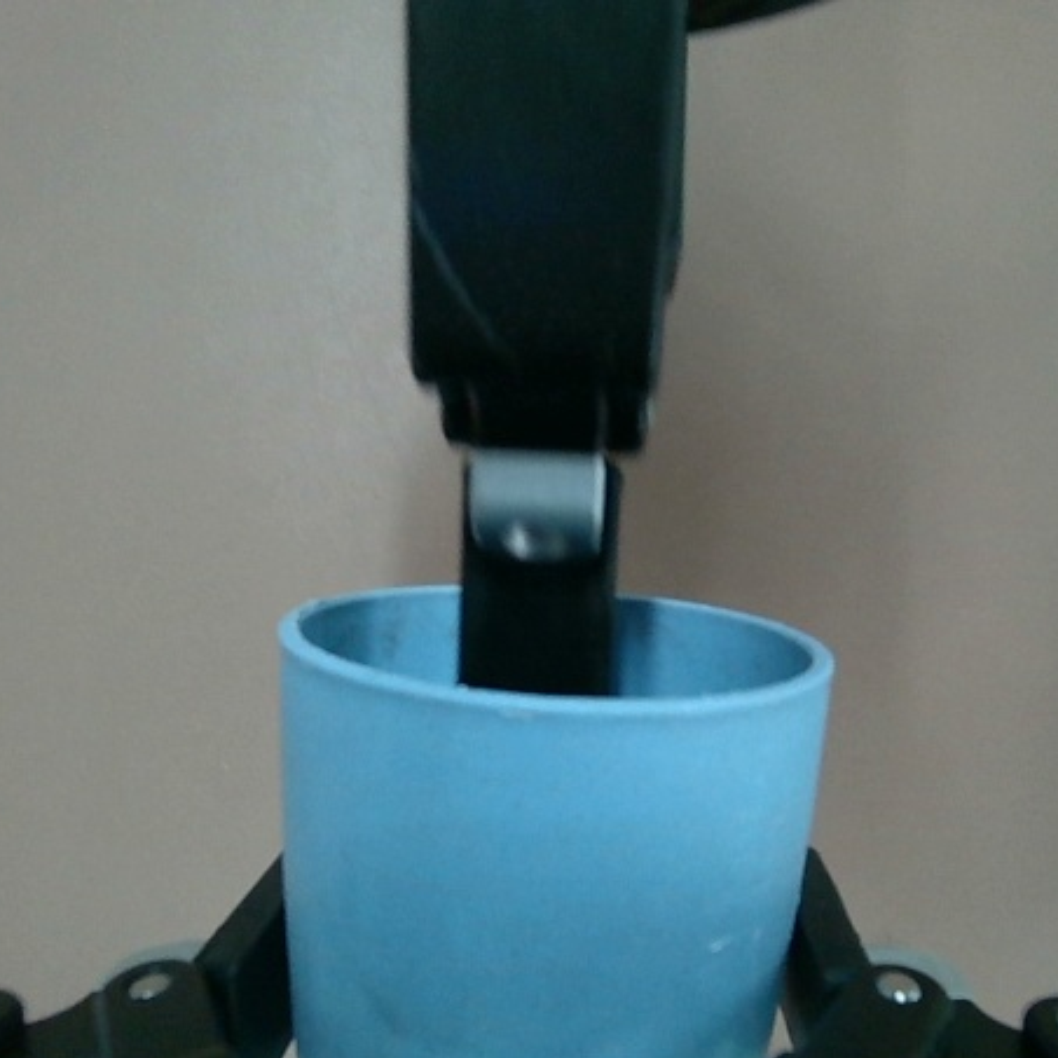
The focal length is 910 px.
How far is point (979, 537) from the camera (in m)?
0.47
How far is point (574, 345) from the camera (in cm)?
13.5
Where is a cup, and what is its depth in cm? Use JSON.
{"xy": [539, 888], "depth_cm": 9.6}
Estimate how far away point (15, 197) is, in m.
0.42
